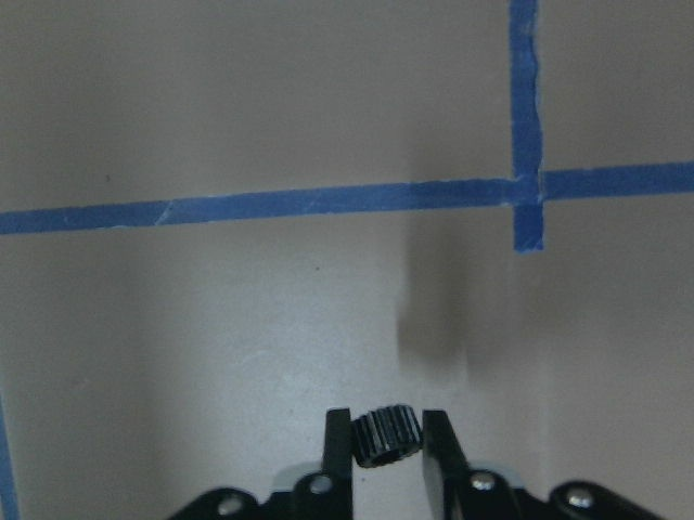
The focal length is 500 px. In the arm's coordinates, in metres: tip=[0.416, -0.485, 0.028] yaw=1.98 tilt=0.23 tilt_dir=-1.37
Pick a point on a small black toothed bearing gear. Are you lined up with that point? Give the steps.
Small black toothed bearing gear: at (386, 433)
Where the gripper would land: (386, 441)
Gap right in the image ≈ 0.004 m
Gap up in the image ≈ 0.011 m
Image right, in the arm's axes = (cos(yaw), sin(yaw)) = (cos(1.98), sin(1.98)) = (-0.398, 0.917)
Image up, in the arm's axes = (-sin(yaw), cos(yaw)) = (-0.917, -0.398)
Move = gap right × image right + gap up × image up = 0.004 × (-0.398, 0.917) + 0.011 × (-0.917, -0.398) = (-0.012, -0.001) m
New position = tip + move = (0.416, -0.485) + (-0.012, -0.001) = (0.404, -0.486) m
Length of the move = √((-0.012)² + (-0.001)²) = 0.012 m
Lined up (within 0.02 m)? 0.012 < 0.02, so yes
